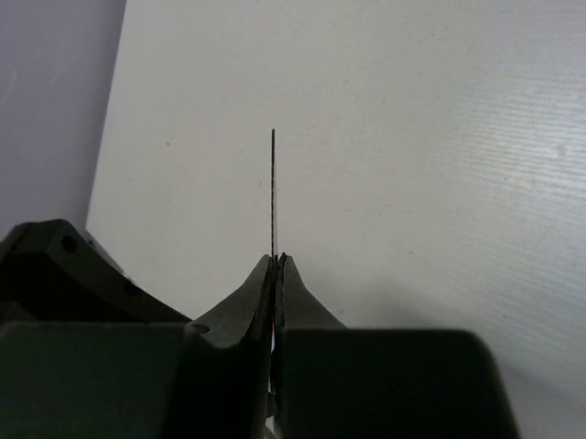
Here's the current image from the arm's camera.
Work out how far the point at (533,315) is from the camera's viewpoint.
19.0 cm
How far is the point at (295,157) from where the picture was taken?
31.5 cm
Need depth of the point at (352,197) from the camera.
27.2 cm
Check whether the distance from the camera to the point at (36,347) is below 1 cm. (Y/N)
N
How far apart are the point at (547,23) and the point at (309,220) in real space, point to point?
19.5 cm
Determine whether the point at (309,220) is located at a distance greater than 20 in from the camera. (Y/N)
N
